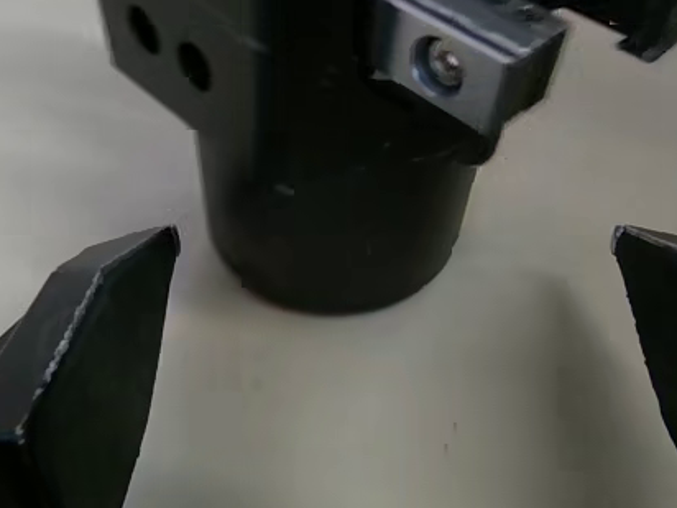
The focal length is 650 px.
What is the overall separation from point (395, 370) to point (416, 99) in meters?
0.047

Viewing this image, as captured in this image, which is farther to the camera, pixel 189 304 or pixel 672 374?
pixel 189 304

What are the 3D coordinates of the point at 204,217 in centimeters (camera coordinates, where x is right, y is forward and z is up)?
(-2.6, 12.3, 0.7)

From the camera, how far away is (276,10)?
0.060 metres

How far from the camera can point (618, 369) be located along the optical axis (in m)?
0.106

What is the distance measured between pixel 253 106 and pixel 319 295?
0.150 ft

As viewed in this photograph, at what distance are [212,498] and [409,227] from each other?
0.155 feet

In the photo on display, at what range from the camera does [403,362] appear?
0.346 ft

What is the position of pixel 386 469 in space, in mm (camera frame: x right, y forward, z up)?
(7, 94, -30)

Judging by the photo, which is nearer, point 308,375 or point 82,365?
point 82,365

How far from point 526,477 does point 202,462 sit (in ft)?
0.150

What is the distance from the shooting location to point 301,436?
0.097 m

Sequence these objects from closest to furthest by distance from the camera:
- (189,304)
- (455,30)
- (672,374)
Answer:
(455,30) < (672,374) < (189,304)

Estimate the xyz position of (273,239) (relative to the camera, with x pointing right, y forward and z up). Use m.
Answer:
(-0.010, 0.099, 0.002)

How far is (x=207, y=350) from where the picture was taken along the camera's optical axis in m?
0.105

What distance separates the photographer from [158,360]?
0.104 metres

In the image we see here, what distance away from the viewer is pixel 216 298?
11.2cm

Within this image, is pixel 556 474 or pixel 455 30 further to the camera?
pixel 556 474

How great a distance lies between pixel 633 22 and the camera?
0.227 ft

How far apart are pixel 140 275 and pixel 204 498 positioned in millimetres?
32

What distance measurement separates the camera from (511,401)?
0.333ft

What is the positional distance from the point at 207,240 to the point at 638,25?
0.262 feet

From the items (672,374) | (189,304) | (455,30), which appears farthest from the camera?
(189,304)
